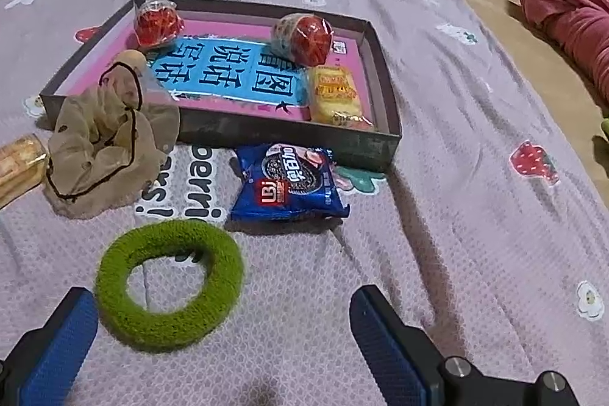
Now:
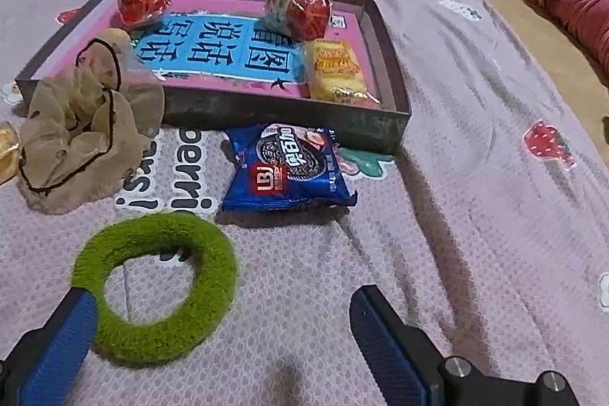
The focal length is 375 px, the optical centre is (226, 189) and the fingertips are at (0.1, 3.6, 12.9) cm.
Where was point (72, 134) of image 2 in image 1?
[96, 147]
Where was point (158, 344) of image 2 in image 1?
[176, 329]
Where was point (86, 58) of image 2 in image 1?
[110, 79]
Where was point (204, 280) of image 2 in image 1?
[215, 277]
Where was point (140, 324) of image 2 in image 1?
[159, 314]
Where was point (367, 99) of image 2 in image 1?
[363, 122]
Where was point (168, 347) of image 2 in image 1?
[184, 333]
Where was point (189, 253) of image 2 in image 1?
[201, 255]
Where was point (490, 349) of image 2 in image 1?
[466, 345]
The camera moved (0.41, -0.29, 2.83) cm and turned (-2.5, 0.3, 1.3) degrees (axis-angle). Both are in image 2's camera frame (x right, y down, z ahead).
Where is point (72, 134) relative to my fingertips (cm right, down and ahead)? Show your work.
Match in image 1: (96, 147)
Lens distortion: too large to triangulate
Estimated depth ≈ 21.9 cm
Right of the camera ≈ -9.6 cm
Down from the camera ≈ -3.4 cm
Offset = (right, down, depth) - fingertips = (-9.6, -3.4, 21.9) - (0.1, 3.6, 12.9) = (-9.7, -7.0, 9.0) cm
Would closing now pinch that exact spot? no
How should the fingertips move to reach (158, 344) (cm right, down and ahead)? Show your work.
Match in image 1: (176, 329)
Lens distortion: large, but it has little effect on this depth
Without the rotation = (176, 329) rotated by (2.5, -0.3, -1.3) degrees = (178, 312)
Disparity in y = 312 - 344 = -32 px
Pixels from centre = 312 - 189 = 123 px
Depth = (focal length * move down - pixels from centre * move ahead) / disparity = (375 * (-0.29) - 123 * 2.83) / (-32) = (-108.75 - 348.09) / (-32) = -456.84 / (-32) = 14.3 cm
Right of the camera ≈ -2.8 cm
Down from the camera ≈ 6.3 cm
Offset = (right, down, depth) - fingertips = (-2.8, 6.3, 14.3) - (0.1, 3.6, 12.9) = (-2.9, 2.7, 1.4) cm
Would closing now pinch that exact spot? no
